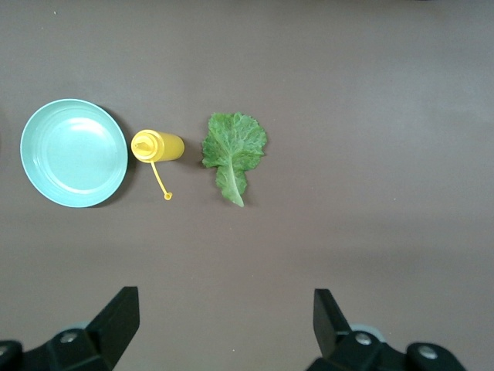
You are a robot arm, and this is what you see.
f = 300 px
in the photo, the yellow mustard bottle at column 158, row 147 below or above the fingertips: Above
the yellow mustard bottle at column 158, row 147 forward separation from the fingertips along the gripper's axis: 27.3 cm
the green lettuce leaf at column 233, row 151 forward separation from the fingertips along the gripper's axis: 39.2 cm
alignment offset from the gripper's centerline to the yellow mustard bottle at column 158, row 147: Left: 11.5 cm; up: 8.5 cm
